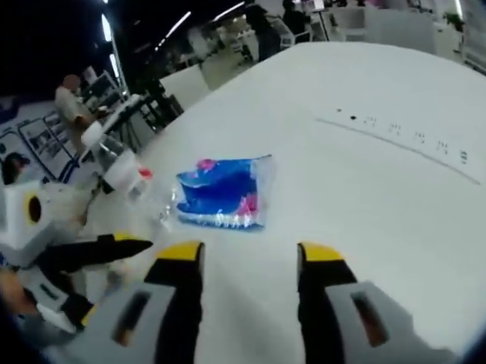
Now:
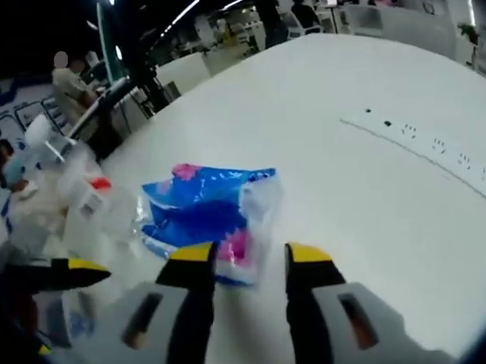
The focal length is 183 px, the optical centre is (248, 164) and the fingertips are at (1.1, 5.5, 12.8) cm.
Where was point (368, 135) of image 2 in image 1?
[350, 130]
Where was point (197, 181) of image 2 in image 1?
[217, 168]
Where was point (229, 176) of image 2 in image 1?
[239, 163]
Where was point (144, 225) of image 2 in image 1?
[178, 203]
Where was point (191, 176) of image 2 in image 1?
[212, 167]
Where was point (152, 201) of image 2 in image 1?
[185, 184]
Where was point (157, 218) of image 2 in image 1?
[188, 198]
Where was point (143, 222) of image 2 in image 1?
[178, 201]
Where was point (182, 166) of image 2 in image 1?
[204, 161]
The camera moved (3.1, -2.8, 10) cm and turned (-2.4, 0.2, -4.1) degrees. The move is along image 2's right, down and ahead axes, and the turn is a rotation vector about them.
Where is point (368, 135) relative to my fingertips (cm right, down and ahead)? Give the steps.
Match in image 1: (350, 130)
Lens distortion: too large to triangulate
Estimated depth ≈ 16.6 cm
Right of the camera ≈ 13.0 cm
Down from the camera ≈ -3.1 cm
Offset = (right, down, depth) − fingertips = (13.0, -3.1, 16.6) − (1.1, 5.5, 12.8) = (11.9, -8.6, 3.8) cm
Would closing now pinch that exact spot? no
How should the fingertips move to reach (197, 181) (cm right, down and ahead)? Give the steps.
Match in image 1: (217, 168)
Lens distortion: small
With the camera's turn undone = (217, 168) rotated by (2.4, -0.2, 4.1) degrees = (216, 158)
Shift in y = 158 − 181 = -23 px
Pixels from centre = 158 − 164 = -6 px
Depth = (focal length × move down − pixels from centre × move ahead) / shift = (183 × (-2.8) − (-6) × 10) / (-23) = (-512.4 − (-60)) / (-23) = -452.4 / (-23) = 19.7 cm
Right of the camera ≈ -5.7 cm
Down from the camera ≈ 1.9 cm
Offset = (right, down, depth) − fingertips = (-5.7, 1.9, 19.7) − (1.1, 5.5, 12.8) = (-6.8, -3.6, 6.9) cm
Would closing now pinch that exact spot? no
